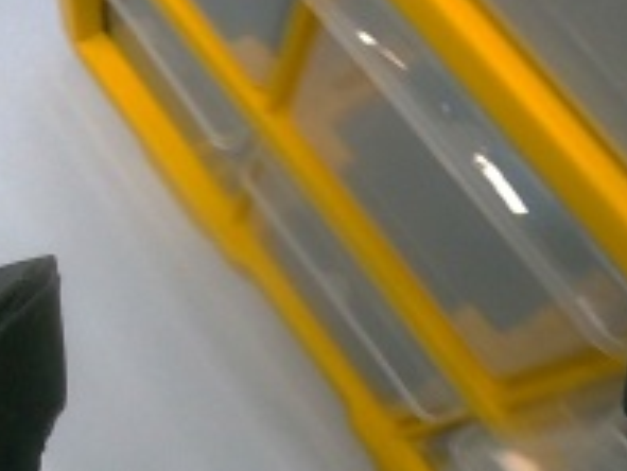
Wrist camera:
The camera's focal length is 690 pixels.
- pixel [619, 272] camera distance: 14.3 centimeters
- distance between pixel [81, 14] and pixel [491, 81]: 24.2 centimeters
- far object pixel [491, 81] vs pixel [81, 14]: Pixel [81, 14]
